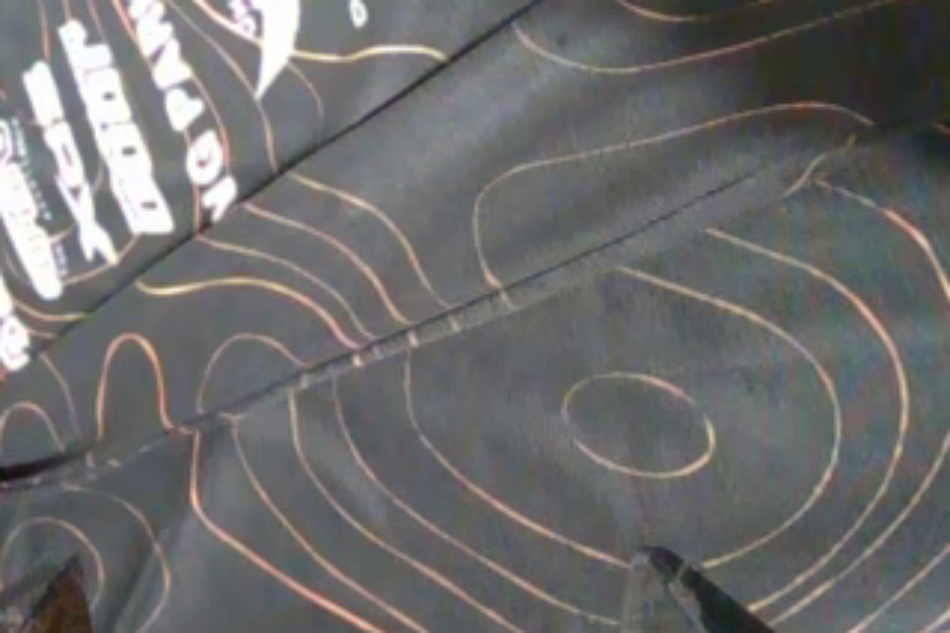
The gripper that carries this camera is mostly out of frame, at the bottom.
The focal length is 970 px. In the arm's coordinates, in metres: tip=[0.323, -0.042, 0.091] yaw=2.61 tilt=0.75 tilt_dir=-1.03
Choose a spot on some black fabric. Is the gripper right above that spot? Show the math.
Black fabric: at (719, 224)
Going straight down, the gripper lands at: (710, 427)
Error right in the image ≈ -0.001 m
Error up in the image ≈ 0.037 m
Image right, in the arm's axes = (cos(yaw), sin(yaw)) = (cos(2.61), sin(2.61)) = (-0.862, 0.507)
Image up, in the arm's axes = (-sin(yaw), cos(yaw)) = (-0.507, -0.862)
Move = error right * image right + error up * image up = -0.001 * (-0.862, 0.507) + 0.037 * (-0.507, -0.862) = (-0.018, -0.032) m
Target = tip + move = (0.323, -0.042) + (-0.018, -0.032) = (0.305, -0.074) m
Length of the move = sqrt((-0.018)^2 + (-0.032)^2) = 0.037 m
Lined up (within 0.02 m)? 0.037 >= 0.02, so no
